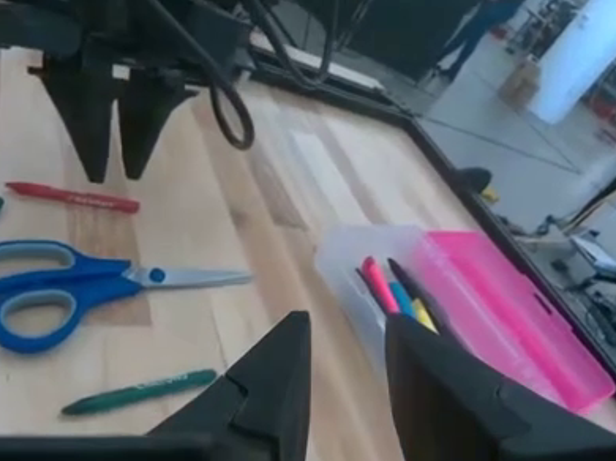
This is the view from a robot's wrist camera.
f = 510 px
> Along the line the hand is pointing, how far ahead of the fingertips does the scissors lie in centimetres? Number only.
18.5
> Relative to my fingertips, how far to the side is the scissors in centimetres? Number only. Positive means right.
-13.9
